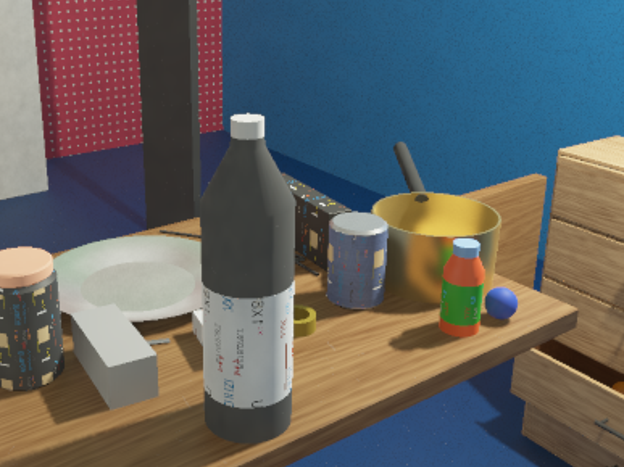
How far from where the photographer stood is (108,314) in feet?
2.938

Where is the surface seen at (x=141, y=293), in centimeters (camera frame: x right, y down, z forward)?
(-22.8, 8.0, 104.9)

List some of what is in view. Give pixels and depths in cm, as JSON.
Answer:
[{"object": "pot", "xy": [429, 253], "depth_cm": 103.8}, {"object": "bottle", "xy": [247, 290], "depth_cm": 71.4}, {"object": "block", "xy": [115, 356], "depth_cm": 81.4}]

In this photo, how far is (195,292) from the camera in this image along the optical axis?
105.5 cm

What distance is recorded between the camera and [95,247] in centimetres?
115.2

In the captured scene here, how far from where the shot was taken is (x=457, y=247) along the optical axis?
3.145 ft

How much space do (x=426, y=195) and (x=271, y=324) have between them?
0.508 m

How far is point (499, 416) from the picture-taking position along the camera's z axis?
2.372m

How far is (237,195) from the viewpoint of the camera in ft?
2.265

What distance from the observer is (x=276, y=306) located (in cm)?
73.2

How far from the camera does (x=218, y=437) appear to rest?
78.3 cm

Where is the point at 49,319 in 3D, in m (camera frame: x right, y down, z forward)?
(-0.277, 0.091, 0.822)
